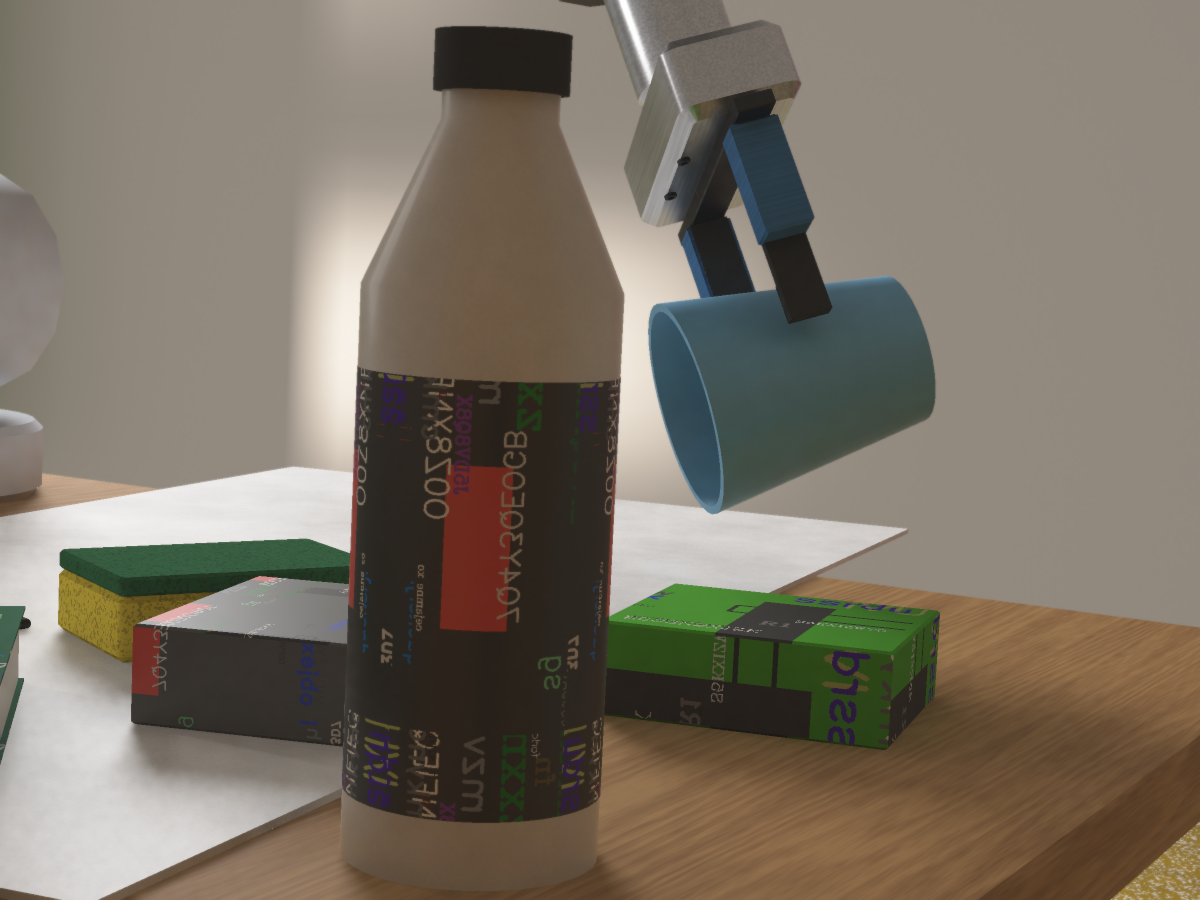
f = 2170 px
**Question:** The box at (772, 664) vs the bottle at (483, 493): is the first one nearer the camera? True or false?
**Answer:** false

**Question:** Quick one: the cup at (785, 383) nearer the lens than point (877, 678)? True or false?
**Answer:** false

**Question:** What distance separates point (455, 450) from the camera?
**Answer:** 454 mm

**Question:** how far is it the cup at (785, 383) to the box at (772, 664)
**Answer:** 175 mm

**Question:** Which is closer: point (812, 279), point (339, 603)?
**Answer:** point (339, 603)

**Question:** distance camera point (465, 162)
**Answer:** 460 mm

